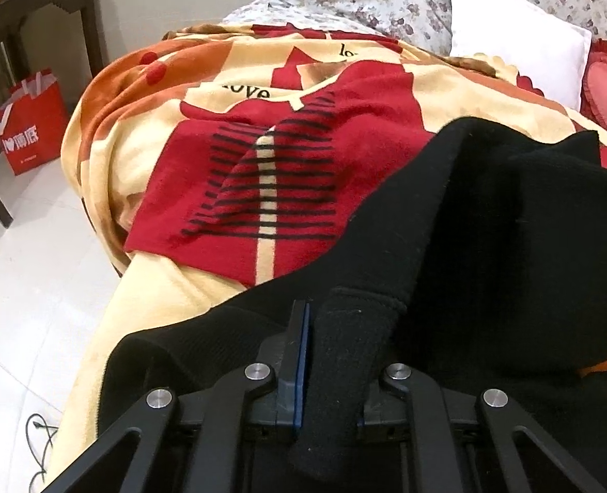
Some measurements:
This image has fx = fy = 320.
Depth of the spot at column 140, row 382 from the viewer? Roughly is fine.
~12 cm
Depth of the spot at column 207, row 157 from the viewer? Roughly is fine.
~21 cm
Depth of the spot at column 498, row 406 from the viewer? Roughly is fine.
~6 cm
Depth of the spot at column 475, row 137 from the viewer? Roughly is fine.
~13 cm
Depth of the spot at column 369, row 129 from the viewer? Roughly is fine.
~20 cm
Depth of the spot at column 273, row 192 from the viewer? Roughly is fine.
~22 cm
